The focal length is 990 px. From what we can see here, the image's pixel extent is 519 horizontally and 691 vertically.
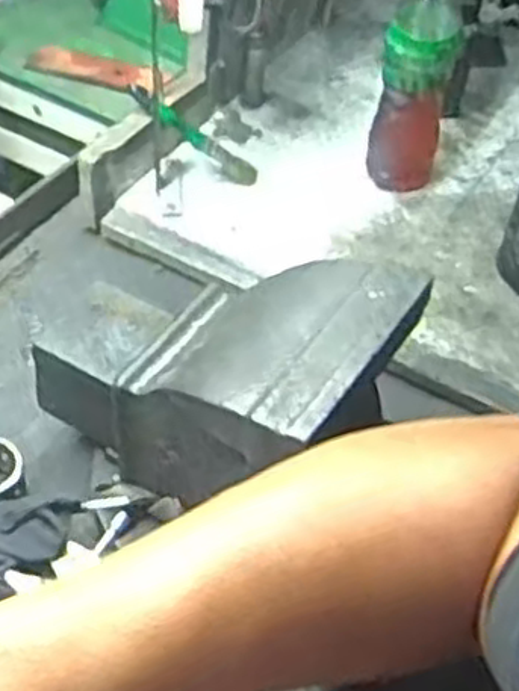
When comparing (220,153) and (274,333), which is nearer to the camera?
(274,333)

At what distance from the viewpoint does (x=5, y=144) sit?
1627 millimetres

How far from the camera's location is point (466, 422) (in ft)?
1.358

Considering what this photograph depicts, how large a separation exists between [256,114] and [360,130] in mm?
140

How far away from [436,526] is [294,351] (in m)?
0.373

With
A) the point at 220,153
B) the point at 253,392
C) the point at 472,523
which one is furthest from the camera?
the point at 220,153

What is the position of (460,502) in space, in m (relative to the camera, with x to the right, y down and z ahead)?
(0.073, 0.058, 0.361)

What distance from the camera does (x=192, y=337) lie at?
0.815 metres

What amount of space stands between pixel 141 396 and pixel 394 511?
0.449 metres

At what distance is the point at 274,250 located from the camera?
3.805 ft

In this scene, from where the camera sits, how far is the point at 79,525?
2.944ft

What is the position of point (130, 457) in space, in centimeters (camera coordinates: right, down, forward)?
(-11.4, 9.9, 85.7)

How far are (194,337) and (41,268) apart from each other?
15.87 inches

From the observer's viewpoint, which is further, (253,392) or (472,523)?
(253,392)

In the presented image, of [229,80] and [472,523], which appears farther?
[229,80]

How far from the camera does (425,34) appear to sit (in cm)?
114.7

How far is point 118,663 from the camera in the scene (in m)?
0.316

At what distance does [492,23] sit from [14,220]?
78.6 cm

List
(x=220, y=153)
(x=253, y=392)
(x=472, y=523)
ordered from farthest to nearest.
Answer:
(x=220, y=153)
(x=253, y=392)
(x=472, y=523)

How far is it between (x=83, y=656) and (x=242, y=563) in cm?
6.5

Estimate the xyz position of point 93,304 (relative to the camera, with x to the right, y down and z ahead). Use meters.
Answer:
(-0.152, -0.036, 0.896)

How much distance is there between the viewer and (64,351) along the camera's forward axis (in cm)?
86.1

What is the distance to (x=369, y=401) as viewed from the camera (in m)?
0.846
